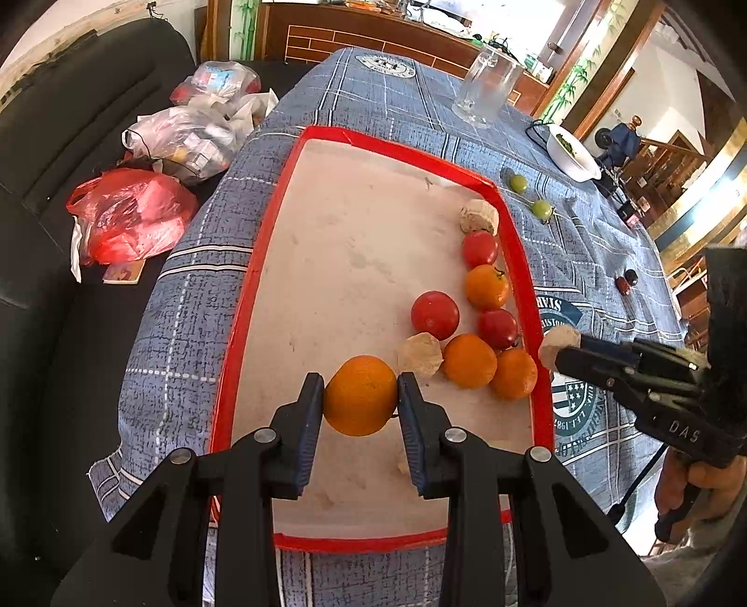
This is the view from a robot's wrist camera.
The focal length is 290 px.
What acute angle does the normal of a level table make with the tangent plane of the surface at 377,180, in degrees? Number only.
87
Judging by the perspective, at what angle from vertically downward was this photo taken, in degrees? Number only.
31
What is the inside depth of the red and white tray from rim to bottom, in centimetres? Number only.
2.2
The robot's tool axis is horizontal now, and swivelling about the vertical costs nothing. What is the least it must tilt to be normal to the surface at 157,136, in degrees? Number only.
47
